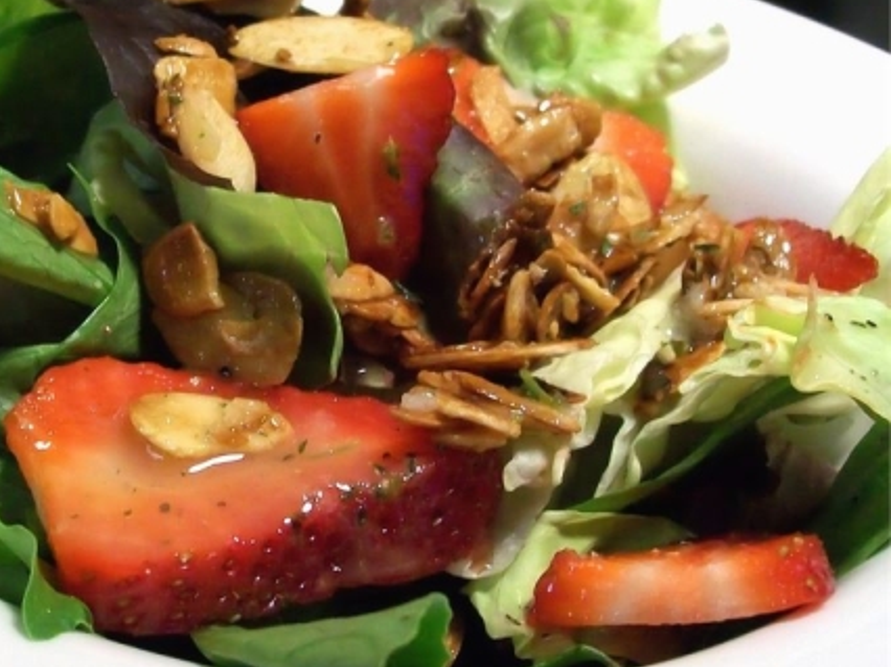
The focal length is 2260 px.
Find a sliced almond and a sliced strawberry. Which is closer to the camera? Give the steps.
Sliced almond: pixel (321, 42), depth ~ 21.7 cm
Sliced strawberry: pixel (237, 500), depth ~ 19.0 cm
Comparison: 19.0 < 21.7
Closer: sliced strawberry
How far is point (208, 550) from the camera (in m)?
0.188
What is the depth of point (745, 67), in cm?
25.9
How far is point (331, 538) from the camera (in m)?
0.191
